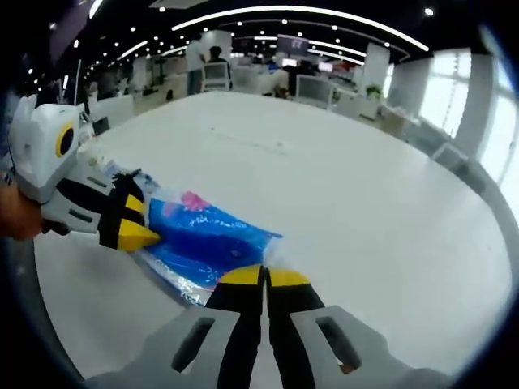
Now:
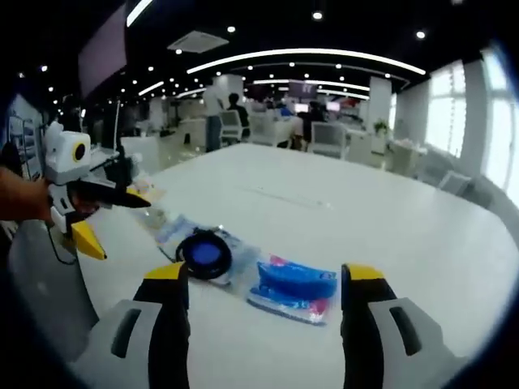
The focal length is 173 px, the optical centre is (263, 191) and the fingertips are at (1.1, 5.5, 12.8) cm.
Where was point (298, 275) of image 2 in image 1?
[207, 227]
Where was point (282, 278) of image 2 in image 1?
[179, 227]
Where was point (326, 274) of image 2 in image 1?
[251, 229]
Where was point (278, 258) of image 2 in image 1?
[197, 199]
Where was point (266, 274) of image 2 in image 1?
[159, 218]
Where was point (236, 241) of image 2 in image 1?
[155, 186]
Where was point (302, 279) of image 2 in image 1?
[210, 230]
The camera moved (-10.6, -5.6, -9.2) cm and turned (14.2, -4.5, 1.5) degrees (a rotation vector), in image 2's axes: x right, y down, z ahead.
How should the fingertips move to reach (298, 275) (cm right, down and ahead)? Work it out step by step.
Match in image 1: (207, 227)
Lens distortion: too large to triangulate
Depth by eye ≈ 25.1 cm
Right of the camera ≈ 5.8 cm
Down from the camera ≈ 13.7 cm
From the fingertips = (right, down, depth) - fingertips = (5.8, 13.7, 25.1) - (1.1, 5.5, 12.8) = (4.7, 8.2, 12.3) cm
Would closing now pinch that exact spot? no
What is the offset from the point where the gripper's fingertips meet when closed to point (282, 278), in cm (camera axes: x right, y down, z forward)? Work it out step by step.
Match in image 1: (179, 227)
Lens distortion: too large to triangulate
Depth by eye ≈ 24.0 cm
Right of the camera ≈ 3.0 cm
Down from the camera ≈ 13.4 cm
From the fingertips = (right, down, depth) - fingertips = (3.0, 13.4, 24.0) - (1.1, 5.5, 12.8) = (1.9, 7.9, 11.2) cm
Would closing now pinch that exact spot? no
